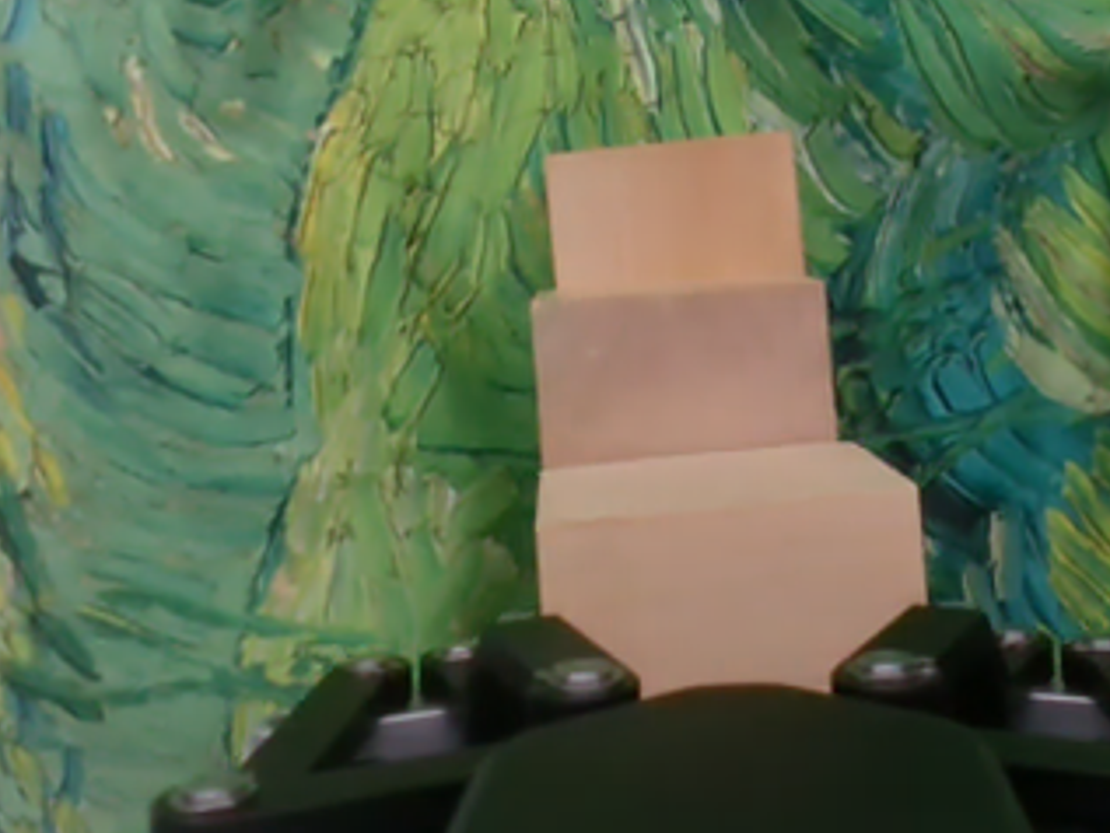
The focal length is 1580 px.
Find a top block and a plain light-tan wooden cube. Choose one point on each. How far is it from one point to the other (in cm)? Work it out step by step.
Top block: at (670, 211), depth ≈ 35.8 cm
Plain light-tan wooden cube: at (677, 372), depth ≈ 29.9 cm
Gap in the image plane ≈ 3.0 cm
Depth gap = 35.8 - 29.9 = 5.9 cm
Straight-line distance = sqrt(gap in the image plane^2 + depth gap^2) = sqrt(3.0^2 + 5.9^2) = 6.6 cm
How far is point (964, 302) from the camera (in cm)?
42.5
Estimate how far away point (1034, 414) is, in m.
0.422
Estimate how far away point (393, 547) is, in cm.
40.3
